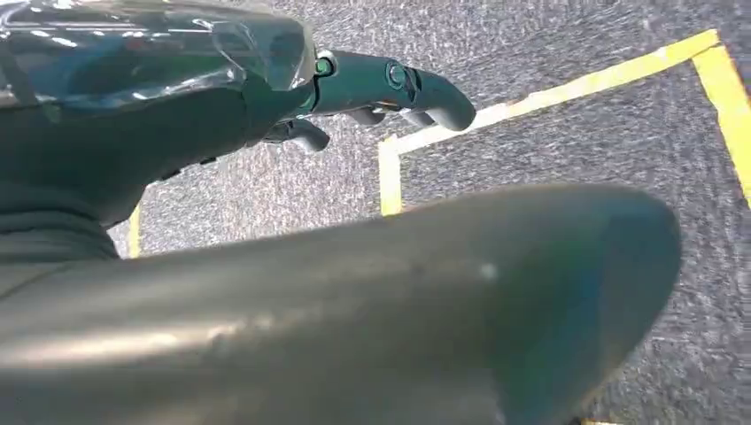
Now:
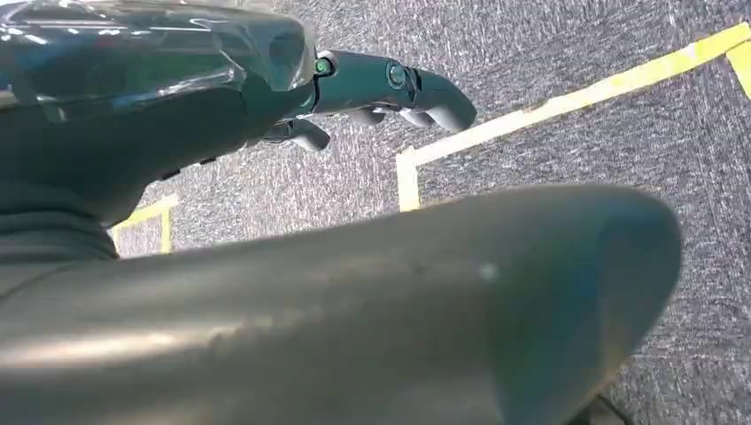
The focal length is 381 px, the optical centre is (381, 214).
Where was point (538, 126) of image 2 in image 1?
[519, 119]
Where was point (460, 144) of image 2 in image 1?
[444, 134]
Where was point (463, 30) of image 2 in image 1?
[449, 22]
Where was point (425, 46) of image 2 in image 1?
[411, 36]
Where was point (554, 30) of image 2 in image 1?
[537, 27]
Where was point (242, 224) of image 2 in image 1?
[217, 209]
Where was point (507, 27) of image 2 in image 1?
[492, 21]
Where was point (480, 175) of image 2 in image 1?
[461, 165]
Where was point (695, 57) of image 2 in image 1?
[665, 61]
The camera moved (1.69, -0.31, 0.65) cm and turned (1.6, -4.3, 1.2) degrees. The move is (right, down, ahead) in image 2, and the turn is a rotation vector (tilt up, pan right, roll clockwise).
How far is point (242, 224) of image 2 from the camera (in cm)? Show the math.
In image 1: (217, 209)
Lens distortion: small
Corrected for the turn = (217, 209) rotated by (-1.6, 4.3, -1.2) degrees = (250, 223)
Disparity in x = 250 - 242 = 8 px, too small to triangulate
Depth by eye ~ 89.7 cm
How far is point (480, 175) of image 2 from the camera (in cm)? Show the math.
In image 1: (461, 165)
Lens distortion: small
Corrected for the turn = (461, 165) rotated by (-1.6, 4.3, -1.2) degrees = (490, 173)
Disparity in x = 490 - 480 = 10 px
Pixels from centre = 490 - 381 = 109 px
Depth = (focal length * move right - pixels from centre * move ahead) / disparity = (381 * 1.69 - 109 * 0.65) / 10 = (643.89 - 70.85) / 10 = 573.04 / 10 = 57.3 cm
